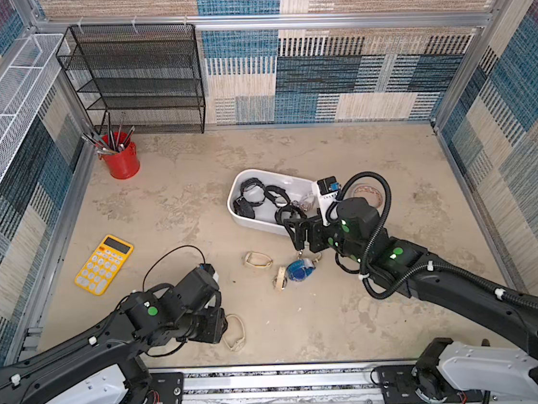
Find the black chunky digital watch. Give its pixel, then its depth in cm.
(242, 208), 96.2 cm
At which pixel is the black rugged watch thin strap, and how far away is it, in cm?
(253, 190), 106.9 cm
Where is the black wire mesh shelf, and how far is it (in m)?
(140, 77), 1.121 m
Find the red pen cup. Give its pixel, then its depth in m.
(124, 164), 1.103 m
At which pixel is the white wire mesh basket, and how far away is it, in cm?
(38, 63), 91.6 cm
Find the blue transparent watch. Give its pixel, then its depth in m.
(298, 270), 0.854 m
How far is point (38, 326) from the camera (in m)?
0.86
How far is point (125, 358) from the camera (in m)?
0.54
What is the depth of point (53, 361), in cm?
47.6
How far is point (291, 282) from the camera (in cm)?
89.5
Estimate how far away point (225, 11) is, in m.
0.95
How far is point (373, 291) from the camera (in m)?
0.61
